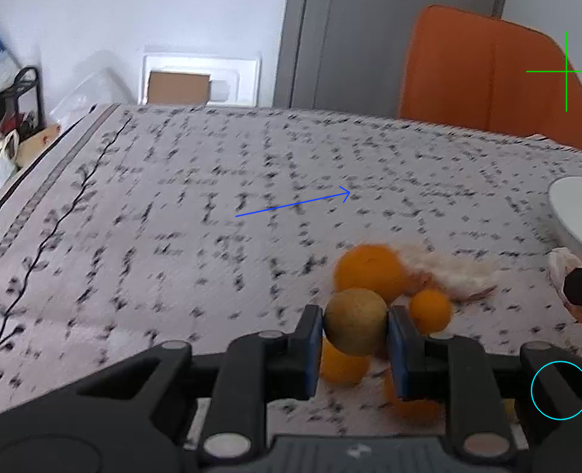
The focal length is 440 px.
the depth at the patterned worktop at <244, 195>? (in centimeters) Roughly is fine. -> 33
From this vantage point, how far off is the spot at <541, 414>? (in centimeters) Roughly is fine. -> 7
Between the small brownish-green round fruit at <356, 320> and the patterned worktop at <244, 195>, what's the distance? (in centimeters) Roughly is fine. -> 21
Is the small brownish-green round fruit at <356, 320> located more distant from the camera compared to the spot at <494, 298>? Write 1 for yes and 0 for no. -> 0
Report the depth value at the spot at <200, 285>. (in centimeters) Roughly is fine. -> 25
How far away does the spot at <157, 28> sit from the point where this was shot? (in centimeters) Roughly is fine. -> 151
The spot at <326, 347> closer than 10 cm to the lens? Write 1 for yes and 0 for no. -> 0
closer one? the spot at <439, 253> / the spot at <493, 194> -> spot at <439, 253>
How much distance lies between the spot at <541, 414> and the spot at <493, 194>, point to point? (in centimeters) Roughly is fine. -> 35
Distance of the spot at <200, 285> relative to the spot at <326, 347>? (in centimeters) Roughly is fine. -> 9
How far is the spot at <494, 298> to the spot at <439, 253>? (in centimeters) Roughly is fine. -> 5
